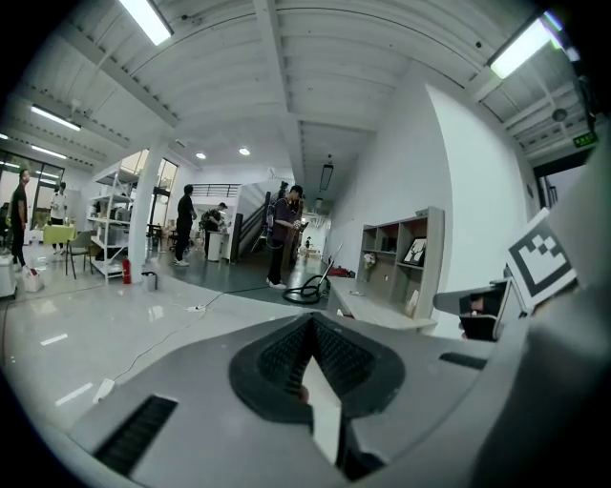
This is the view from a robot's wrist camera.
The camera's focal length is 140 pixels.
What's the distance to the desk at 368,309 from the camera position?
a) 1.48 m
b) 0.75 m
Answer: b
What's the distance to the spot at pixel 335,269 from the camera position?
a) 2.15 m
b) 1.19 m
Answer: a
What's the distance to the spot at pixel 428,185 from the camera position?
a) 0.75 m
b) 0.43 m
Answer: a
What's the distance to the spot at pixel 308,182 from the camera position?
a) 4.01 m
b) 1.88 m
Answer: a
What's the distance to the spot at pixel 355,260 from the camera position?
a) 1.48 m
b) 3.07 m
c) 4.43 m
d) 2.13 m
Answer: d
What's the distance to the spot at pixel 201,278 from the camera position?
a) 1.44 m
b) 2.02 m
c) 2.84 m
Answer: b
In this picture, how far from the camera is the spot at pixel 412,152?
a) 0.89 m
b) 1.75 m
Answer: a
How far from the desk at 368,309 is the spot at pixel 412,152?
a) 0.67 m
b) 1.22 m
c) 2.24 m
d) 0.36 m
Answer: b
